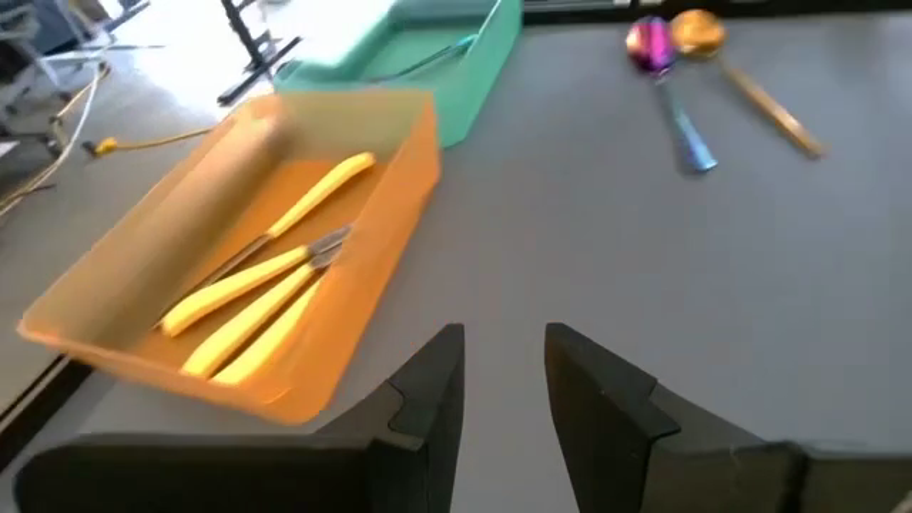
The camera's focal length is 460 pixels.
Prompt: Want the orange tray at (289, 134) closer to the image centre? Push it from which side, right or left?
Response: Left

Prompt: To lose sight of the iridescent spoon at (650, 50) as quickly as possible by panning, which way should the camera go, left or right?
Response: Left

